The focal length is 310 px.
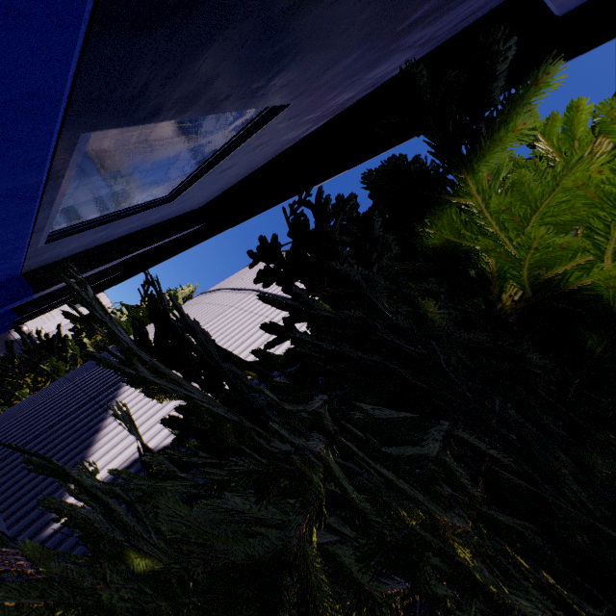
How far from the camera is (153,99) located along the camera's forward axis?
2.36 meters

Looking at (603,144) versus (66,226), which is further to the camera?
(66,226)

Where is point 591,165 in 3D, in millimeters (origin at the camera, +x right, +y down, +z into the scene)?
(910, -459, 989)

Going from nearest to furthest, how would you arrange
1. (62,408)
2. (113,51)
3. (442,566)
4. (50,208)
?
(442,566), (113,51), (50,208), (62,408)

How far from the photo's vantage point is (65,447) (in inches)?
199

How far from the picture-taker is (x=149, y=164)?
417 cm

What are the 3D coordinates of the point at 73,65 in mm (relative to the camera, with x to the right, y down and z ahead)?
(-1274, -1316, 1675)

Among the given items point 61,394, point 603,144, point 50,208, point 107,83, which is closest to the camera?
point 603,144

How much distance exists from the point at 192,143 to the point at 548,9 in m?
4.76

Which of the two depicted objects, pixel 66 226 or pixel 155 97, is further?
pixel 66 226

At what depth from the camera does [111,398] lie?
588 centimetres

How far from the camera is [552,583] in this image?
6.59 feet

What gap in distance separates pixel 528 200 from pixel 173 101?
8.88 ft

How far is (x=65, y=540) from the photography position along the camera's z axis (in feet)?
12.9

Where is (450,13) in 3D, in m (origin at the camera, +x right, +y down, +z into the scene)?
(1.64, -3.37, 3.53)

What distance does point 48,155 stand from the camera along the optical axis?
8.05 feet

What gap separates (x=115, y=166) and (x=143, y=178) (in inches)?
40.0

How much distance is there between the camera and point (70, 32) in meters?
1.46

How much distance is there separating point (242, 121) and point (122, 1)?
304cm

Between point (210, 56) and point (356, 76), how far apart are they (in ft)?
9.10

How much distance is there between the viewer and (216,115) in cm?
362

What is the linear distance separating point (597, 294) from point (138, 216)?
7.44 m
